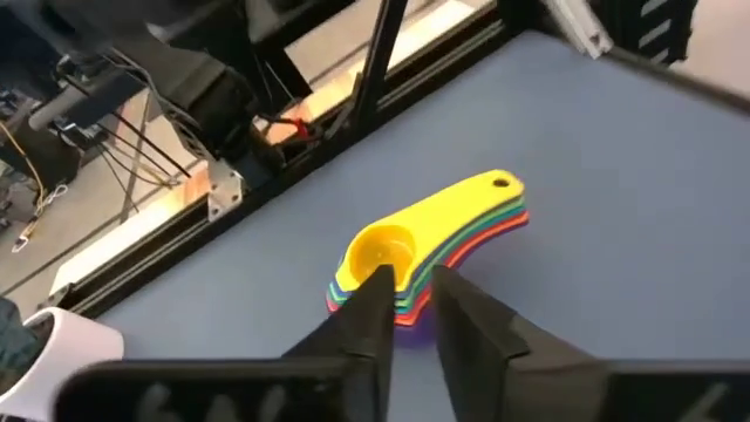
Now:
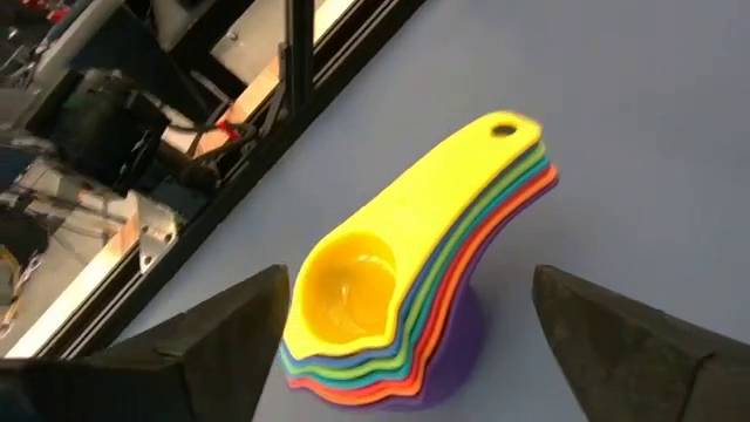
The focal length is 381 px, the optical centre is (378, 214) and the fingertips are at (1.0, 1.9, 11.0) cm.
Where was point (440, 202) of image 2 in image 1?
[450, 218]
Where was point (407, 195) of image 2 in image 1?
[431, 209]
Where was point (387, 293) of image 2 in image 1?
[406, 264]
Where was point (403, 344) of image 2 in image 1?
[411, 293]
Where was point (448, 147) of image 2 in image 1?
[464, 185]
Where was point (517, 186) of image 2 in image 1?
[500, 219]
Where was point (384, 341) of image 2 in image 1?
[400, 289]
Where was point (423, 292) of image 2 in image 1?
[428, 268]
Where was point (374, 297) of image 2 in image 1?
[397, 264]
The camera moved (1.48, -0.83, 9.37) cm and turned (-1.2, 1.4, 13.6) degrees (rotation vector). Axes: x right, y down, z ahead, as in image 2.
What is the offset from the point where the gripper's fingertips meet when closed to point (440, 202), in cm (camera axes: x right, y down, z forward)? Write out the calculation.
Same point in image 1: (450, 218)
Lens distortion: small
Corrected for the turn = (450, 218) rotated by (1.2, -1.4, -13.6) degrees = (439, 194)
Disparity in y = 194 - 202 = -8 px, too small to triangulate
Estimated depth ≈ 15.2 cm
Right of the camera = (x - centre x) · depth / focal length = (440 - 378) · 15.2 / 381 = 2.5 cm
Down from the camera = (y - centre y) · depth / focal length = (202 - 214) · 15.2 / 381 = -0.5 cm
From the fingertips = (right, down, depth) - fingertips = (2.5, -0.5, 15.2) - (1.0, 1.9, 11.0) = (1.5, -2.4, 4.2) cm
Between the fingers? no
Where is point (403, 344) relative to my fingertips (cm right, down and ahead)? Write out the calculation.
Same point in image 1: (411, 293)
Lens distortion: small
Corrected for the turn = (411, 293) rotated by (1.2, -1.4, -13.6) degrees = (418, 276)
Disparity in y = 276 - 344 = -68 px
Pixels from centre = 276 - 214 = 62 px
Depth = (focal length · move down - pixels from centre · move ahead) / disparity = (381 · (-0.83) - 62 · 9.37) / (-68) = (-316.23 - 580.94) / (-68) = -897.17 / (-68) = 13.2 cm
Right of the camera = (x - centre x) · depth / focal length = (403 - 378) · 13.2 / 381 = 0.9 cm
Down from the camera = (y - centre y) · depth / focal length = (344 - 214) · 13.2 / 381 = 4.5 cm
From the fingertips = (right, down, depth) - fingertips = (0.9, 4.5, 13.2) - (1.0, 1.9, 11.0) = (-0.1, 2.6, 2.2) cm
Between the fingers? no
